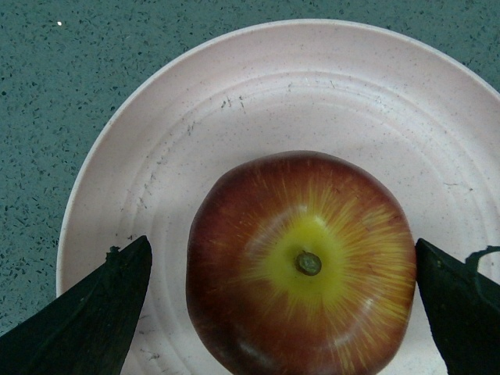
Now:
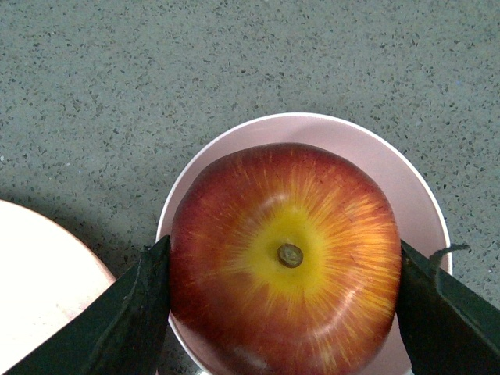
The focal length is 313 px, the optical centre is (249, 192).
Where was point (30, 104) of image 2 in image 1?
out of view
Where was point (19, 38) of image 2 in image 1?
out of view
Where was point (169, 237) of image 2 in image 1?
on the gripper
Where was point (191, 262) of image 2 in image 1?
moved
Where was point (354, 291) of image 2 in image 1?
moved
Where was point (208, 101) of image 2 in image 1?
out of view
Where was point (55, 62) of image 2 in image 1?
out of view
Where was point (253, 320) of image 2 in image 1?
moved
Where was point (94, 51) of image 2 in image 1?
out of view
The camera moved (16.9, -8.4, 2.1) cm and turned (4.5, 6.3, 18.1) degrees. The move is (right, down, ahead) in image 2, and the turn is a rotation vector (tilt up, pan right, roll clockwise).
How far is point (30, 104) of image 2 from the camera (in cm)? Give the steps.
In image 1: out of view, so can't triangulate
Depth by eye ≈ 19.1 cm
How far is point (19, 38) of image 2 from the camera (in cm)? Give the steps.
In image 1: out of view, so can't triangulate
Depth by eye ≈ 20.5 cm
